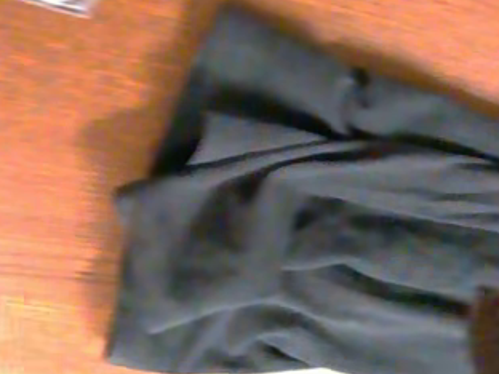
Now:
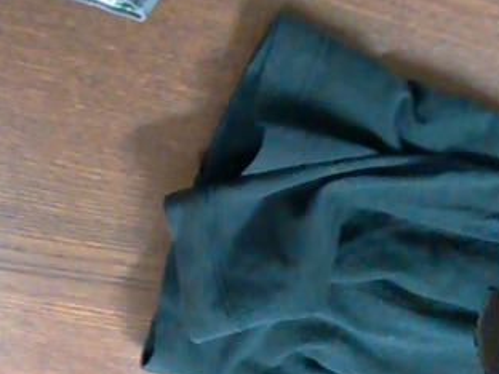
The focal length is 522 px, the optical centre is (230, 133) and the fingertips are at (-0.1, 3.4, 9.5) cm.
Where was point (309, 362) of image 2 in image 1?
[270, 349]
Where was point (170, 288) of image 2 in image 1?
[126, 280]
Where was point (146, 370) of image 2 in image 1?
[109, 363]
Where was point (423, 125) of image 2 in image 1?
[369, 110]
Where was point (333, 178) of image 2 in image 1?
[280, 165]
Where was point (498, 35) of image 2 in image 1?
[444, 21]
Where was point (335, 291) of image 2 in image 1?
[291, 278]
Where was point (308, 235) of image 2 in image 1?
[257, 222]
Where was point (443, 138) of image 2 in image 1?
[390, 122]
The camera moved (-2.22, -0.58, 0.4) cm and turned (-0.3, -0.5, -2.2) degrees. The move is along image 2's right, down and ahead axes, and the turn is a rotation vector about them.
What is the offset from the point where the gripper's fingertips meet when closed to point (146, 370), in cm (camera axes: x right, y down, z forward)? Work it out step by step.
Match in image 1: (109, 363)
Lens distortion: small
Corrected for the turn = (109, 363) rotated by (0.3, 0.5, 2.2) degrees = (105, 355)
Parallax in x = 105 - 146 = -41 px
Pixels from centre = 105 - 230 = -125 px
Depth = (focal length * move right - pixels from centre * move ahead) / parallax = (522 * (-2.22) - (-125) * 0.4) / (-41) = (-1158.84 - (-50)) / (-41) = -1108.84 / (-41) = 27.0 cm
Right of the camera = (x - centre x) * depth / focal length = (146 - 230) * 27.0 / 522 = -4.3 cm
Down from the camera = (y - centre y) * depth / focal length = (370 - 133) * 27.0 / 522 = 12.3 cm
Offset = (right, down, depth) - fingertips = (-4.3, 12.3, 27.0) - (-0.1, 3.4, 9.5) = (-4.2, 8.9, 17.5) cm
Between the fingers? no
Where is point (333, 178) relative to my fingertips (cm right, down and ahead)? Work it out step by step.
Match in image 1: (280, 165)
Lens distortion: small
Corrected for the turn = (280, 165) rotated by (0.3, 0.5, 2.2) degrees = (283, 164)
Parallax in x = 283 - 333 = -50 px
Pixels from centre = 283 - 230 = 53 px
Depth = (focal length * move right - pixels from centre * move ahead) / parallax = (522 * (-2.22) - 53 * 0.4) / (-50) = (-1158.84 - 21.2) / (-50) = -1180.04 / (-50) = 23.6 cm
Right of the camera = (x - centre x) * depth / focal length = (333 - 230) * 23.6 / 522 = 4.7 cm
Down from the camera = (y - centre y) * depth / focal length = (178 - 133) * 23.6 / 522 = 2.0 cm
Offset = (right, down, depth) - fingertips = (4.7, 2.0, 23.6) - (-0.1, 3.4, 9.5) = (4.8, -1.4, 14.1) cm
Between the fingers? no
